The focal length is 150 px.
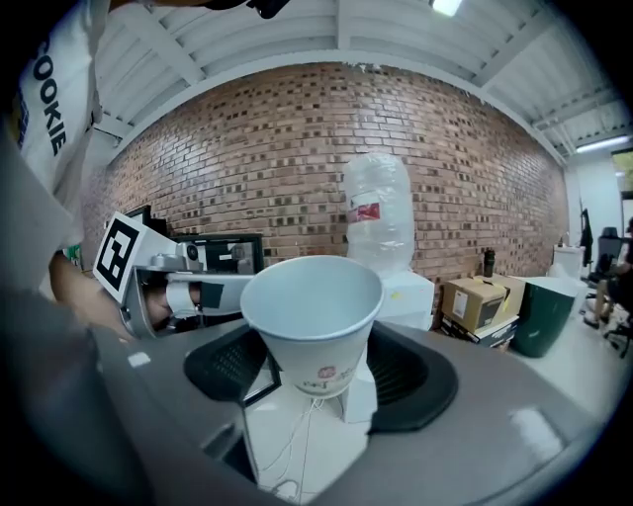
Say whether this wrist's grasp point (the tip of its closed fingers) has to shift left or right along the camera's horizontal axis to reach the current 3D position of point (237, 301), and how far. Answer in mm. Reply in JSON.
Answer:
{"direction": "left", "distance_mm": 54}

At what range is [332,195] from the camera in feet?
2.687

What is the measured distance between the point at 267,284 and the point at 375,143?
104.2cm

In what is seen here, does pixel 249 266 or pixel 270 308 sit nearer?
pixel 270 308

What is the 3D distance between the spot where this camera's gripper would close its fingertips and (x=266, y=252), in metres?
0.823

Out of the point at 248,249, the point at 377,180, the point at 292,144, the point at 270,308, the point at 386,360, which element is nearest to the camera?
the point at 386,360

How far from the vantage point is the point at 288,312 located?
92 mm

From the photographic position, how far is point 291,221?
33.33 inches

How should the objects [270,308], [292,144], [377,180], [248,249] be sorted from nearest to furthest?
[270,308] → [377,180] → [248,249] → [292,144]

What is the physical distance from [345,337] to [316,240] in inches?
31.73

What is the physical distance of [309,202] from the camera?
0.830 m

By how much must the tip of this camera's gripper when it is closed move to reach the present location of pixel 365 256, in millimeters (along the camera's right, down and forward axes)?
(175, -33, 394)

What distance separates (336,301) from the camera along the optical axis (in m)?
0.094

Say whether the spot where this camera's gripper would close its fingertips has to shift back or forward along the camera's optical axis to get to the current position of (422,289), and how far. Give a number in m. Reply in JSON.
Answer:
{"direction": "forward", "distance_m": 0.325}

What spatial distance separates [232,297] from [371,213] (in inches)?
18.38

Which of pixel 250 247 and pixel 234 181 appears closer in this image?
pixel 250 247

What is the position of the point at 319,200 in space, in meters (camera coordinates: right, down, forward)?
(0.018, -0.289, 0.825)

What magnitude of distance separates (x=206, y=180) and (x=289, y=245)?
76.6cm

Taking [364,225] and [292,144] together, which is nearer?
[364,225]

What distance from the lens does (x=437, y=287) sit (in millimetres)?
844

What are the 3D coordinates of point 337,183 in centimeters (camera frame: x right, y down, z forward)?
(12.0, -38.8, 81.1)

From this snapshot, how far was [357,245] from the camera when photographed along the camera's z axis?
0.520 meters

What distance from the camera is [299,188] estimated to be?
0.824 meters

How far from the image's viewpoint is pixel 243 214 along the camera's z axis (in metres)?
0.857

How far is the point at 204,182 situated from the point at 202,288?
1149mm

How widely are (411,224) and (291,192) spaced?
0.652 meters

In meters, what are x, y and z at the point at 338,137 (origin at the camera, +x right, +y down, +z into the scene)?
(0.134, -0.689, 0.779)
